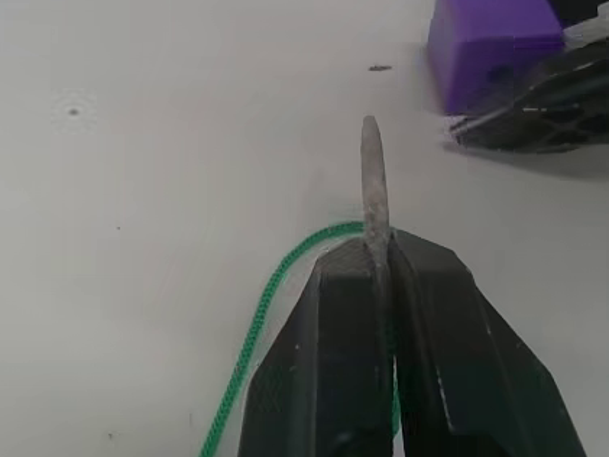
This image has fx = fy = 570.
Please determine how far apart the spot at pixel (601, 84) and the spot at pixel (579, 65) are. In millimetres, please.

7 millimeters

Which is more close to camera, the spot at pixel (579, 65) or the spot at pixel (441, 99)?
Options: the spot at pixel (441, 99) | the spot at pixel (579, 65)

the spot at pixel (579, 65)

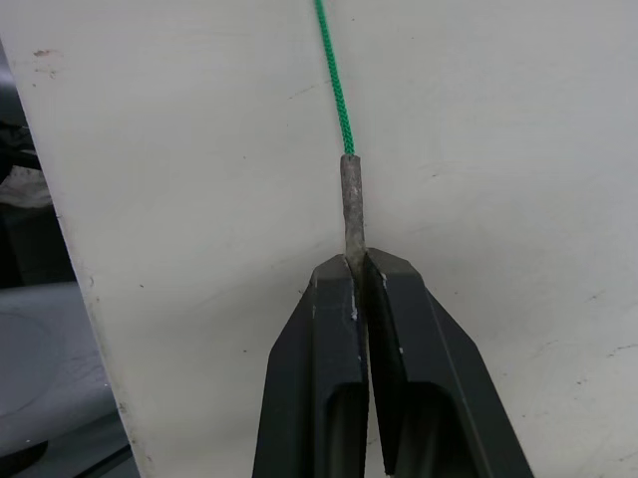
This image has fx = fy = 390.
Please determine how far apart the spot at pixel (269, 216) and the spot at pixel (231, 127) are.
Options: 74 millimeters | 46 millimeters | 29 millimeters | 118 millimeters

29 millimeters

